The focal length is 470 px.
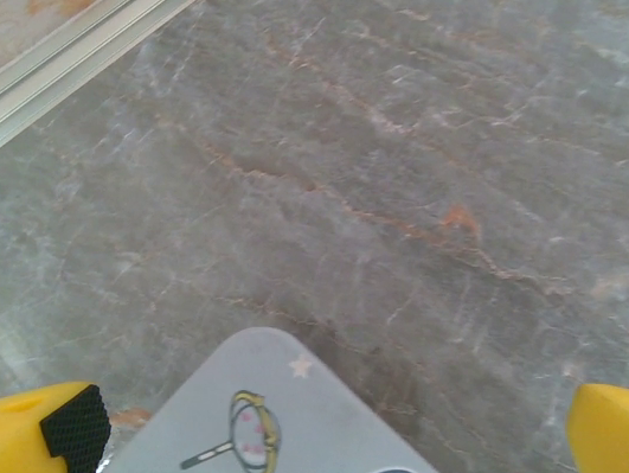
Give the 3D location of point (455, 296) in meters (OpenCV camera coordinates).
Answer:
(0.063, 0.027, 0.205)

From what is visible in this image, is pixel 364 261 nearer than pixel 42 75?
Yes

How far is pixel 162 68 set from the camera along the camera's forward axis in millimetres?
227

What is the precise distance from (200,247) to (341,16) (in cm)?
13.7

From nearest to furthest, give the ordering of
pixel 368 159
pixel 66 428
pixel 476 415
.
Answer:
pixel 66 428 → pixel 476 415 → pixel 368 159

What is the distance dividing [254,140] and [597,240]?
16.8 centimetres

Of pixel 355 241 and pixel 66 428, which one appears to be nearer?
pixel 66 428

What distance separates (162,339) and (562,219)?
0.188m

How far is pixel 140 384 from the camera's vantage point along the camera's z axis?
0.637 feet

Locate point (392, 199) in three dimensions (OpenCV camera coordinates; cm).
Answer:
(3.6, -1.7, 21.5)

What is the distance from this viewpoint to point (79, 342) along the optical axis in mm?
198

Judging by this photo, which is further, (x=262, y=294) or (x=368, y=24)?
(x=368, y=24)

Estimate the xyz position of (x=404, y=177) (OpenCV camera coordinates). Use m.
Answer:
(0.042, -0.028, 0.217)

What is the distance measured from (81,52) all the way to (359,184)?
0.154 m

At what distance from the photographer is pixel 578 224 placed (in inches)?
8.41

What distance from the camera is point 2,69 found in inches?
9.42

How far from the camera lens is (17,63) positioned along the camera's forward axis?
0.239m

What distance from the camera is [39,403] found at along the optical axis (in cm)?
8.1

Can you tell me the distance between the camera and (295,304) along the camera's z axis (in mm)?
203

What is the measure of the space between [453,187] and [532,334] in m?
0.075

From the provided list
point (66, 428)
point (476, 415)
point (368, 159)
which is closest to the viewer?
point (66, 428)

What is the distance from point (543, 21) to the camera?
0.781ft

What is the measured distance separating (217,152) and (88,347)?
0.101 metres
